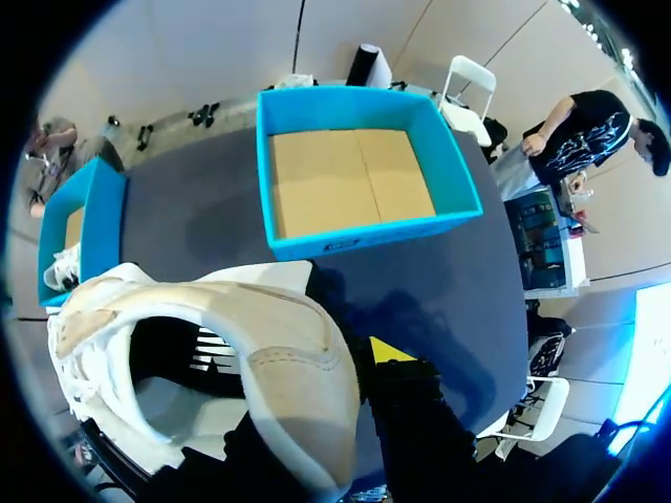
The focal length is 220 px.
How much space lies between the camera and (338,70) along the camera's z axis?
1207 mm

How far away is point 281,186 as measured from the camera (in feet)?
1.35

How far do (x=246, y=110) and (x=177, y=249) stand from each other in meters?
1.46

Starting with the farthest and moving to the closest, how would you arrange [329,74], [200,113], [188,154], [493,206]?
[329,74] → [200,113] → [493,206] → [188,154]

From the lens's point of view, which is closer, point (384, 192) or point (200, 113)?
point (384, 192)

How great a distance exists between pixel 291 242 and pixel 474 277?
455 mm

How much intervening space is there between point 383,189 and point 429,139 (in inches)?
6.70

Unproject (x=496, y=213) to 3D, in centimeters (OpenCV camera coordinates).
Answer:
(44.7, -13.6, 56.0)

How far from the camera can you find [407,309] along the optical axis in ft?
1.44

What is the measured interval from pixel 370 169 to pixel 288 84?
3.842ft

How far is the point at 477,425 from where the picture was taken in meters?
0.44

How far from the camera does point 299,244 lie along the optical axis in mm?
276

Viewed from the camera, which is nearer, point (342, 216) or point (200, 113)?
point (342, 216)

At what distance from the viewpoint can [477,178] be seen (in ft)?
1.85

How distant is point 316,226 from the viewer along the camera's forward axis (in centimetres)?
41.7

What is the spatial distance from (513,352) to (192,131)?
215.5 cm

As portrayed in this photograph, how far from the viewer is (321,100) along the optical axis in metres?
0.35

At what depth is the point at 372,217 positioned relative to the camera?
44.8 centimetres

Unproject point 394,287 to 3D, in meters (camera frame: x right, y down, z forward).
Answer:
(0.090, 0.061, 0.440)

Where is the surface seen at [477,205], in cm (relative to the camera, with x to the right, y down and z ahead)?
(24.1, -9.8, 36.2)

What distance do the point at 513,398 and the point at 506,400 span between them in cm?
4.4

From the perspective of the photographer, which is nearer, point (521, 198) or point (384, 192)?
point (384, 192)

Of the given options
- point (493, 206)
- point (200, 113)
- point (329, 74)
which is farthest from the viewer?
point (329, 74)
